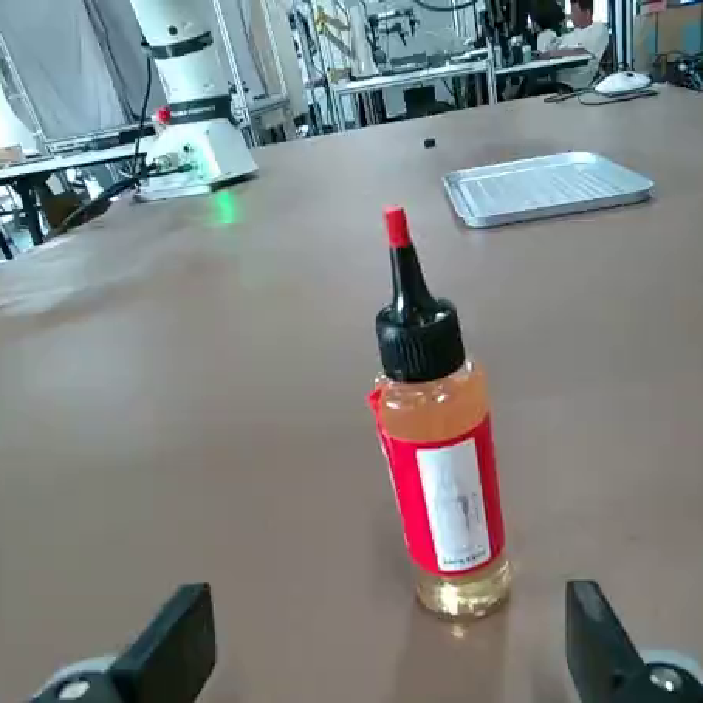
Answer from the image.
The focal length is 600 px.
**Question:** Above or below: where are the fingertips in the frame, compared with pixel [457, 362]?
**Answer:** The fingertips appear below pixel [457, 362] in the frame.

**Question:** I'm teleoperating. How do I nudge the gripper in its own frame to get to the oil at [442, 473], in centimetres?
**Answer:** Shift 1 cm right, 3 cm up and 1 cm forward.

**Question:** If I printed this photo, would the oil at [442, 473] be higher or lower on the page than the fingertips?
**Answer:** The oil at [442, 473] is higher in the photo.

